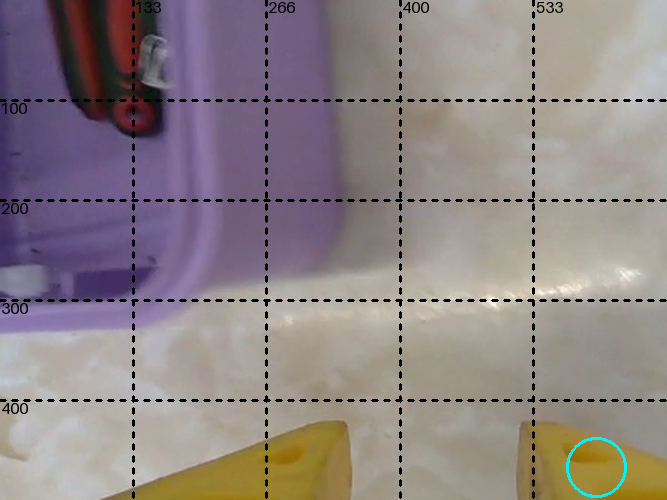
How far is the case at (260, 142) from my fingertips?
About 8.6 cm straight-line.
